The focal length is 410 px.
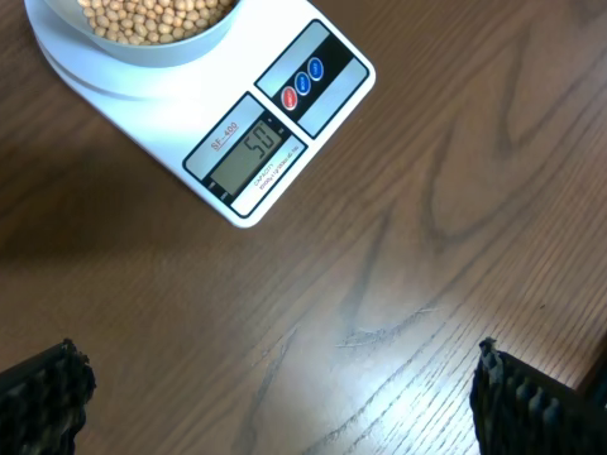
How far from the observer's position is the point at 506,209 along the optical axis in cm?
32.1

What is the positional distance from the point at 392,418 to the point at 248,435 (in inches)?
3.94

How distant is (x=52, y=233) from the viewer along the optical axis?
26.1cm

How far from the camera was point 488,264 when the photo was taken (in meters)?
0.313

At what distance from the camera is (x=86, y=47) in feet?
0.778

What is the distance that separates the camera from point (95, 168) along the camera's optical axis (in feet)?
0.886

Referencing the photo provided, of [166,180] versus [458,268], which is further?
[458,268]

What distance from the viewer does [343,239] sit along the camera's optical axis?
29.5 centimetres

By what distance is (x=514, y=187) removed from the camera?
0.324 metres

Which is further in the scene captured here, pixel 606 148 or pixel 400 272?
pixel 606 148

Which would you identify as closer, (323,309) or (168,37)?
(168,37)

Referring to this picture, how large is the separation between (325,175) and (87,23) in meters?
0.176

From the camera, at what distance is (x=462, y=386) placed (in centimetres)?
29.9

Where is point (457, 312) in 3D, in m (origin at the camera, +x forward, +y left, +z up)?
(0.305, -0.112, -0.062)

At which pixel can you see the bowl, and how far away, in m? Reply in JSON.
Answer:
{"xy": [151, 23], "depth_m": 0.235}

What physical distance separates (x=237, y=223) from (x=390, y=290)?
0.119m

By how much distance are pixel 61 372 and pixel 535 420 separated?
0.317 feet

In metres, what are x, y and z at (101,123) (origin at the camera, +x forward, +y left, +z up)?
(0.274, 0.138, 0.071)
